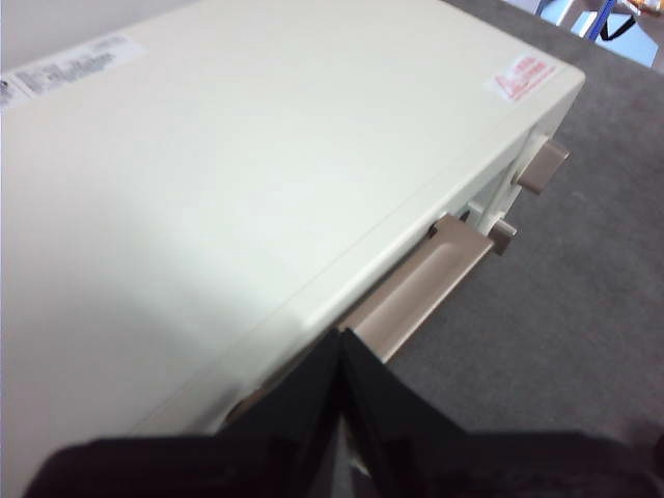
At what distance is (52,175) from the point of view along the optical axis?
199mm

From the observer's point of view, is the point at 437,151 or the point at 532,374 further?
the point at 532,374

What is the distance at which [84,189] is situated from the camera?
7.72 inches

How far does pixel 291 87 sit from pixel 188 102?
0.175ft

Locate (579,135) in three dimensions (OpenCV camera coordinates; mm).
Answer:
(294, -141, 582)

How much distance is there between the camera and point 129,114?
0.226 meters

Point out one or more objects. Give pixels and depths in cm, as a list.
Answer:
- bar handle (415, 292): 19.7 cm

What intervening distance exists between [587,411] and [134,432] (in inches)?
13.81

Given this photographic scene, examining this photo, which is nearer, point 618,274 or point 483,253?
point 483,253

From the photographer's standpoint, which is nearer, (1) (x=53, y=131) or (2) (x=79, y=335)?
(2) (x=79, y=335)

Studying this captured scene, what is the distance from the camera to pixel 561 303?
1.412 feet

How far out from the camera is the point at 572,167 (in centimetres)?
54.5

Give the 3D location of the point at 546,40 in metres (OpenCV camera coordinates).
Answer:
(0.311, -0.315, 0.714)

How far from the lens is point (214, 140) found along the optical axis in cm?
22.1

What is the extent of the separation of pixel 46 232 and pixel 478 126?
0.202 m

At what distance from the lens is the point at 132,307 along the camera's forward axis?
0.547 ft

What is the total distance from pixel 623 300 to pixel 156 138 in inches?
16.64

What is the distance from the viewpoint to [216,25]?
279 millimetres
